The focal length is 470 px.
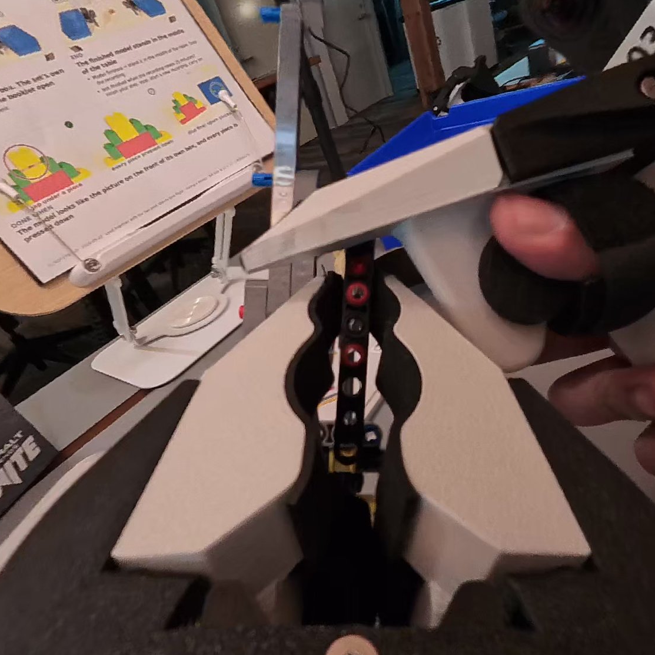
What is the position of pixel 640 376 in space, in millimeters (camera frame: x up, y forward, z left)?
(-15, 130, -91)

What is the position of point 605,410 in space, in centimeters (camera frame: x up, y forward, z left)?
(-2.7, 14.2, -8.8)

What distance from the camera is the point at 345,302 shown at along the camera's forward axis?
0.13 m

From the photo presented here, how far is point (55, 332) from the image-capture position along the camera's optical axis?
2.46 meters

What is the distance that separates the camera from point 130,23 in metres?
0.48

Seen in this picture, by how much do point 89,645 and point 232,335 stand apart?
472 millimetres

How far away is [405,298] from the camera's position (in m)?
0.12

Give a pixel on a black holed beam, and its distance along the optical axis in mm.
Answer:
(353, 359), 126 mm

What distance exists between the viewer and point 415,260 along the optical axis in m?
0.12

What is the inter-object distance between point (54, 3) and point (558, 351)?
1.709 ft

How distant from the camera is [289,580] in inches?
4.77

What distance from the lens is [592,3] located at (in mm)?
163

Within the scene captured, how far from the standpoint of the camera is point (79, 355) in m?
2.27
